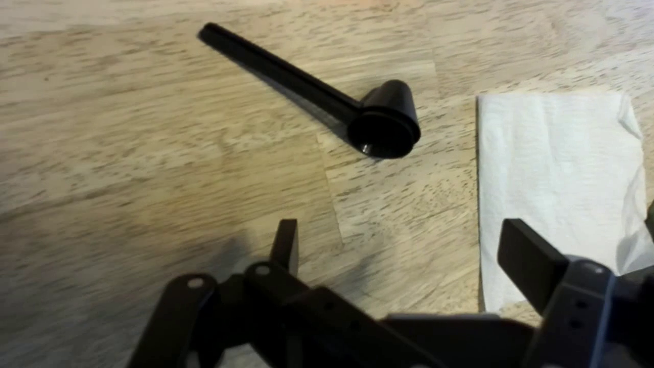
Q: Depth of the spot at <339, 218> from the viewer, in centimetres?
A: roughly 19.9 centimetres
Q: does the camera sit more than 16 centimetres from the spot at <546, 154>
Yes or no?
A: yes
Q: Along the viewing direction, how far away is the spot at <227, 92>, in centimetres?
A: roughly 17.2 centimetres
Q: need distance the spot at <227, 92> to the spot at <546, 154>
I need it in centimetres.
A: roughly 21.2 centimetres
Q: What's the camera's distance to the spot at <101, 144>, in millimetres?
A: roughly 154 millimetres
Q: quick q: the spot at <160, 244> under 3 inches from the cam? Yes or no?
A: no
